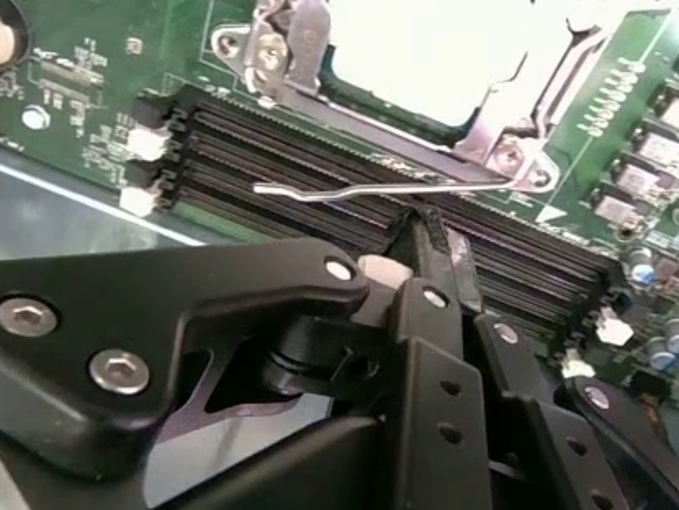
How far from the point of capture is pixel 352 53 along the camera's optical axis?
169 millimetres

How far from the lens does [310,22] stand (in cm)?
16.8

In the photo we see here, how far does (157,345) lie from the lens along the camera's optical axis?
3.17 inches

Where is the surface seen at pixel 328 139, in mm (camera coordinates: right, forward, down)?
(-3, 193, -34)

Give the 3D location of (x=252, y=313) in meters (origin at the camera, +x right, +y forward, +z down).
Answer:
(-0.013, 0.099, 0.009)

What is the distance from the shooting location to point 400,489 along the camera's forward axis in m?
0.070

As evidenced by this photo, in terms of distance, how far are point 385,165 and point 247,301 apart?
105 mm

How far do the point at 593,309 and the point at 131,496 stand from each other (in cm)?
16.1

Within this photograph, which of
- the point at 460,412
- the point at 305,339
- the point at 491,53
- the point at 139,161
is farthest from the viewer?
the point at 139,161

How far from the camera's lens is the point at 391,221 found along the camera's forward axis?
20.3 cm

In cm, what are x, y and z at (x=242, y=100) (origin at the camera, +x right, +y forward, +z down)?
(-2.7, 19.1, -4.4)

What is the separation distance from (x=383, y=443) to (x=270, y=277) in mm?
34

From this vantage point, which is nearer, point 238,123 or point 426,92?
point 426,92

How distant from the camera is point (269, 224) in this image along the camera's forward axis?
0.213 meters

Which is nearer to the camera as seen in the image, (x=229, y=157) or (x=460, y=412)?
(x=460, y=412)

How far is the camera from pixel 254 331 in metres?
0.105

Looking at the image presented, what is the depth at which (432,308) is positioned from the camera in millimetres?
120

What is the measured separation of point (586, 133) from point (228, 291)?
0.402 feet

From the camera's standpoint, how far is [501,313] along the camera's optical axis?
0.707 feet

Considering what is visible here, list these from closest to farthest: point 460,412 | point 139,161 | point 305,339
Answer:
point 460,412, point 305,339, point 139,161

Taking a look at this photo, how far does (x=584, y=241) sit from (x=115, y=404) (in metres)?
0.162

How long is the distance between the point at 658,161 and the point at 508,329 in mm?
76

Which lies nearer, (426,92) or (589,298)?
(426,92)
